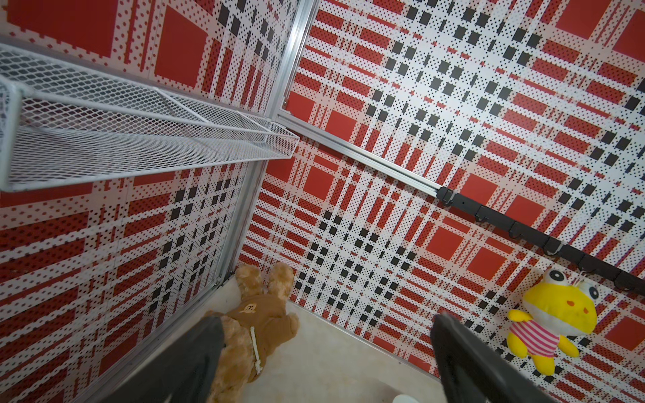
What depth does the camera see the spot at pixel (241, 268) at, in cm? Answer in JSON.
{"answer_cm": 58.5}
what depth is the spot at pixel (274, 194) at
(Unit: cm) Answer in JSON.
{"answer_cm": 64.6}
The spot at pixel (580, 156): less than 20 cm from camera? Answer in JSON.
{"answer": false}
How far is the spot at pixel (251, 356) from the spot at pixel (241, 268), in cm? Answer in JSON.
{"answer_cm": 22.2}
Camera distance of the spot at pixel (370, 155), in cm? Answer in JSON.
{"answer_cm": 53.8}
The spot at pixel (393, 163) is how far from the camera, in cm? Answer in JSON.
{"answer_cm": 53.4}
